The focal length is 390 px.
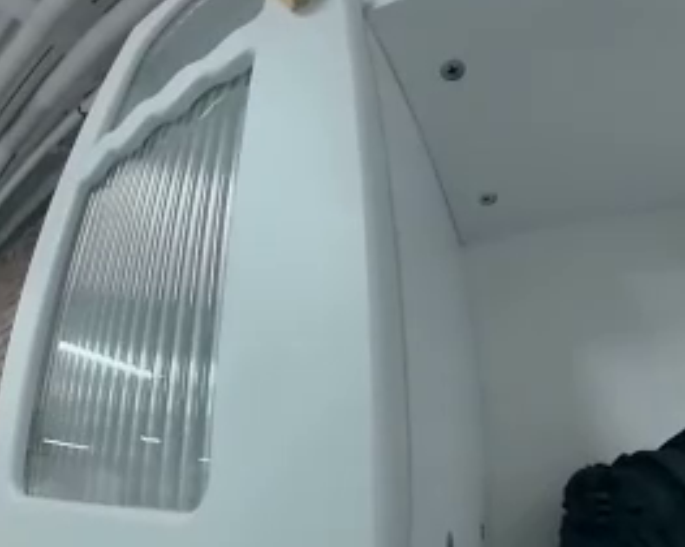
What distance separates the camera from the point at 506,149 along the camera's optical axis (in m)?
0.31

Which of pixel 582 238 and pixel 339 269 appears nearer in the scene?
pixel 339 269

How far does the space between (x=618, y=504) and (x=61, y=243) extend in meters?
0.42

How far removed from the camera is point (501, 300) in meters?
0.35

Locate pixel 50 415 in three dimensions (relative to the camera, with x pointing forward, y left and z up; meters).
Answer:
(0.186, 0.174, -0.073)

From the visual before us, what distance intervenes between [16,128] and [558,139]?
1668 millimetres

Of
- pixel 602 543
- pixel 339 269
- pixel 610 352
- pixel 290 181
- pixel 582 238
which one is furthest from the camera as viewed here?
pixel 582 238

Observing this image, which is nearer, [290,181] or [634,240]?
[290,181]

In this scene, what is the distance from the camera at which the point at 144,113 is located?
0.915 ft

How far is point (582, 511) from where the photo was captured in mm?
195

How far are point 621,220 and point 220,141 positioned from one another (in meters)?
0.34

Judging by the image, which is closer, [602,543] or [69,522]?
[69,522]

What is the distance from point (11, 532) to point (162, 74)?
37.7 cm

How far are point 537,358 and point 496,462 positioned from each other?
0.09 meters

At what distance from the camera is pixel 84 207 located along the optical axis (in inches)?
11.18

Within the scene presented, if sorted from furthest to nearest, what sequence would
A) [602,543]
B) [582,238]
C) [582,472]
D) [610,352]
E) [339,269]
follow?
1. [582,238]
2. [610,352]
3. [582,472]
4. [602,543]
5. [339,269]

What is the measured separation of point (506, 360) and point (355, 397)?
0.874 feet

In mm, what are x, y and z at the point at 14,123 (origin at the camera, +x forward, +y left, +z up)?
(1252, 1179, 666)

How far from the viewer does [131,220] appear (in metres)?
0.23

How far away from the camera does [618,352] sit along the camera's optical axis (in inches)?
11.25

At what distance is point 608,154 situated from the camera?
30.1 centimetres

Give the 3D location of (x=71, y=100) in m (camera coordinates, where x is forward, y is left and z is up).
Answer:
(1.207, 0.877, 0.657)

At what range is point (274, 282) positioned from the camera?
125 millimetres
